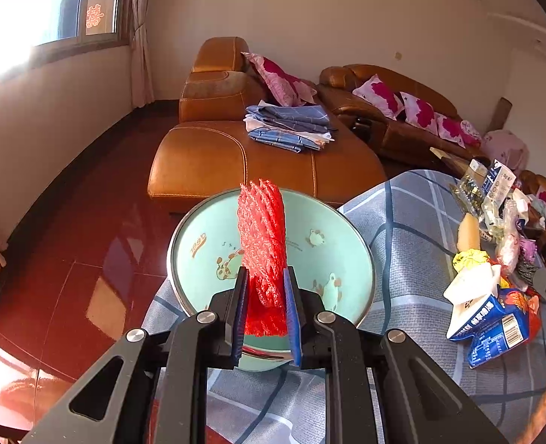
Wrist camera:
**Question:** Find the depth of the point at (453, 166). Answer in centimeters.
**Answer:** Roughly 110.8 centimeters.

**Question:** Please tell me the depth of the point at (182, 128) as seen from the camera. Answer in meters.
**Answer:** Roughly 0.916 meters.

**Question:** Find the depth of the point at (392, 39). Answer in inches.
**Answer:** Roughly 71.8 inches.

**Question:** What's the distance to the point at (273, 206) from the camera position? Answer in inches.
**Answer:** Roughly 6.1 inches.

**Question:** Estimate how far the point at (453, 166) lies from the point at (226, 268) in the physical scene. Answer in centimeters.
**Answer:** Roughly 148.5 centimeters.

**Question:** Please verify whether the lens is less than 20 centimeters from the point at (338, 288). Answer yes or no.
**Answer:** No.

